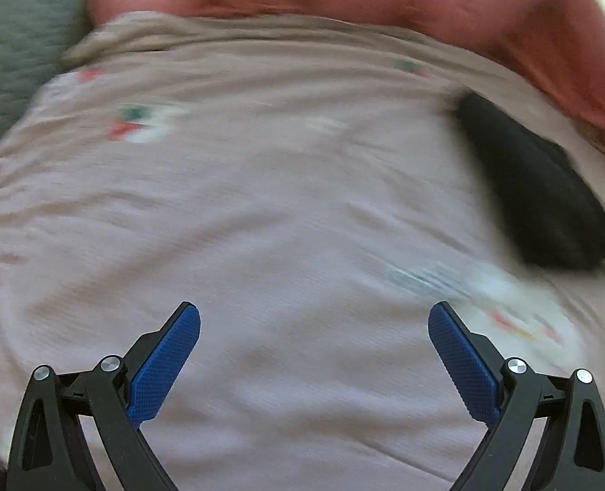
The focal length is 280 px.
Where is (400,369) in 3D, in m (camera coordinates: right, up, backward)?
(0.057, -0.074, -0.150)

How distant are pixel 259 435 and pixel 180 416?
4.4 cm

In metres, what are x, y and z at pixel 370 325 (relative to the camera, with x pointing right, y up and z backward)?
(0.041, -0.049, -0.164)

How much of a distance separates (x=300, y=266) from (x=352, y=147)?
15.0cm

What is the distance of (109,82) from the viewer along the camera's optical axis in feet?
1.024

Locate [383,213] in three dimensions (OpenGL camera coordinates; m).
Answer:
(0.065, 0.026, -0.221)

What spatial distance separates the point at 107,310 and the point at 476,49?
722 mm

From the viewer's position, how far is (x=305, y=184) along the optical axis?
0.771 ft

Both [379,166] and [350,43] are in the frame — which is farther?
[350,43]

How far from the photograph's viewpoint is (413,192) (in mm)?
240

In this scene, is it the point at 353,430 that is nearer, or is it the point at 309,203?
the point at 353,430

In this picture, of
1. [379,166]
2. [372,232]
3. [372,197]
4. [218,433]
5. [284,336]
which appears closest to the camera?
[218,433]

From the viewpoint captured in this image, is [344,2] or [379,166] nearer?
[379,166]

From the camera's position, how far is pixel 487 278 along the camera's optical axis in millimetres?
188

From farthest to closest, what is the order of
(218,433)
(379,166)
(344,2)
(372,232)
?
(344,2)
(379,166)
(372,232)
(218,433)

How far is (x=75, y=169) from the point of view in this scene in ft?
0.755

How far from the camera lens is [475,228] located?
8.62 inches

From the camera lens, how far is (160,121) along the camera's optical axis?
0.274 m

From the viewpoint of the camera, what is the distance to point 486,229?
22.0 cm

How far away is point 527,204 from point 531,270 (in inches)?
2.44

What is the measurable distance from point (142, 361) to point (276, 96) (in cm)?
31.8

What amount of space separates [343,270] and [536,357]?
173 mm

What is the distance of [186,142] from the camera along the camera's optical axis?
256 mm
